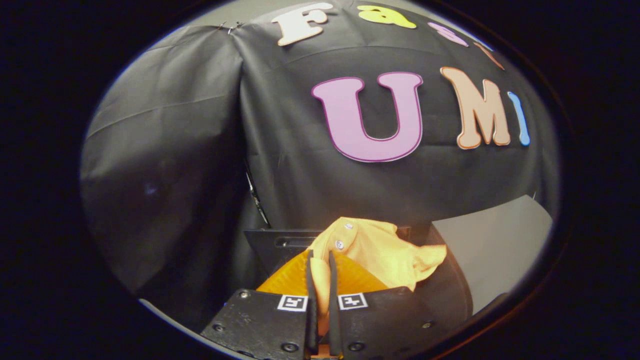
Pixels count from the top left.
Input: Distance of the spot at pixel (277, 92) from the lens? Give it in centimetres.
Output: 42.1
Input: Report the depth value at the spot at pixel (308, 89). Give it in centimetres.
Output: 41.0
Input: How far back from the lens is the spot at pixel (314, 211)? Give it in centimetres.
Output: 54.5
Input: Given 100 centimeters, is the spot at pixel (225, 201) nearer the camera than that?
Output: Yes.
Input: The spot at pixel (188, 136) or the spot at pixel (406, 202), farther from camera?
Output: spot at pixel (406, 202)
